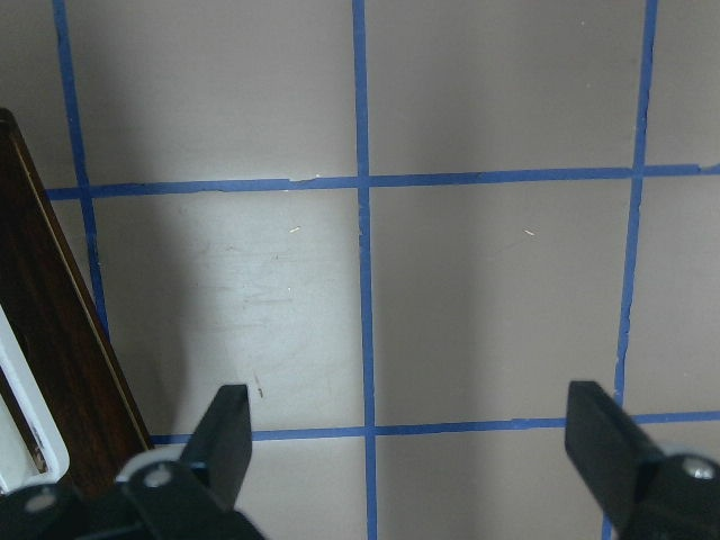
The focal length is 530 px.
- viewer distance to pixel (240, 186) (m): 0.44
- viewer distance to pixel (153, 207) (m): 0.45
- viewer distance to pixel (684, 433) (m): 0.51
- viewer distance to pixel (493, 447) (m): 0.51
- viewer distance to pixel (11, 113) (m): 0.43
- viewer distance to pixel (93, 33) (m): 0.42
